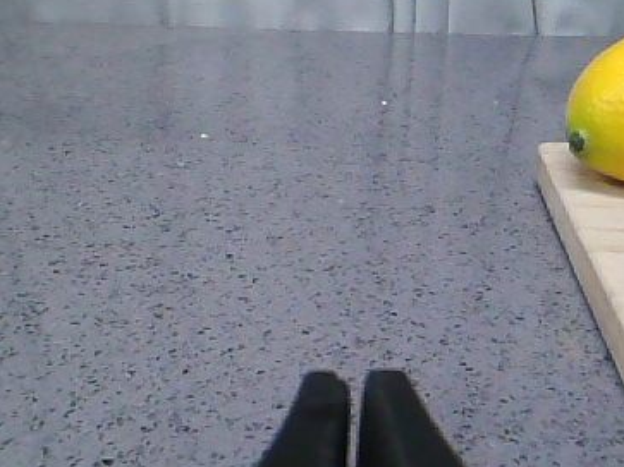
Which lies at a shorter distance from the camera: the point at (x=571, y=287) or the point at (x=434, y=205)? The point at (x=571, y=287).
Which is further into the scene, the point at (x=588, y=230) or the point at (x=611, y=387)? The point at (x=588, y=230).
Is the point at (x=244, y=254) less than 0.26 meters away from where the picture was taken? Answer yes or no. No.
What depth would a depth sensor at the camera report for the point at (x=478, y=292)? 0.313 meters.
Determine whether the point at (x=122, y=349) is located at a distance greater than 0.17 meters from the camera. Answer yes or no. Yes.
